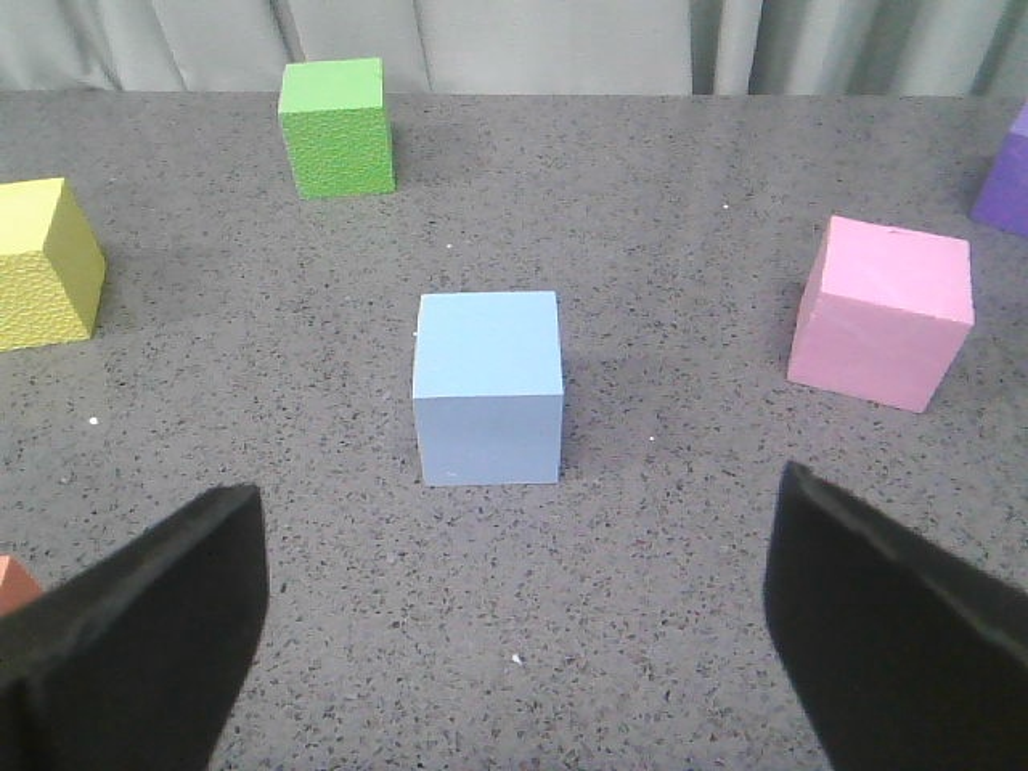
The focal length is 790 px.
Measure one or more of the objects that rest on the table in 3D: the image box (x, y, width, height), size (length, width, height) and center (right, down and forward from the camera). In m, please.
- light blue cube: [413, 291, 151, 194]; [0.059, 0.058, 0.062]; [-0.010, 0.004, 0.348] m

